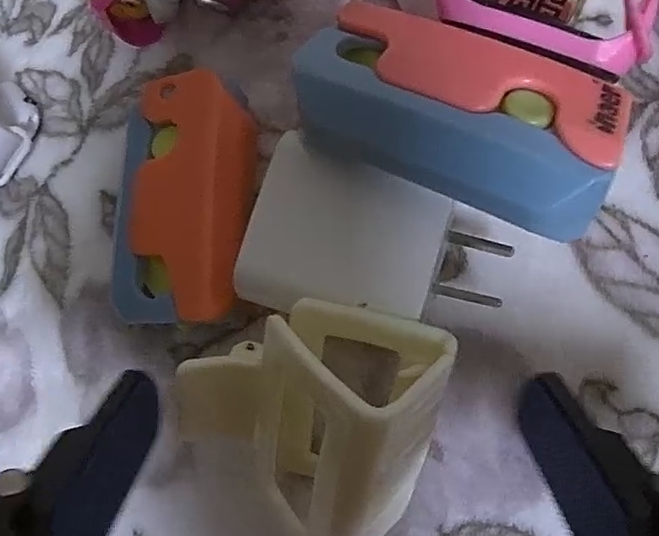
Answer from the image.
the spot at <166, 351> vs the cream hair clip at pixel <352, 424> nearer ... The cream hair clip at pixel <352, 424>.
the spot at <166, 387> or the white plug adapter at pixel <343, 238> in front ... The white plug adapter at pixel <343, 238>.
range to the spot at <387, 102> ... 94 mm.
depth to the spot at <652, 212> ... 116 mm.
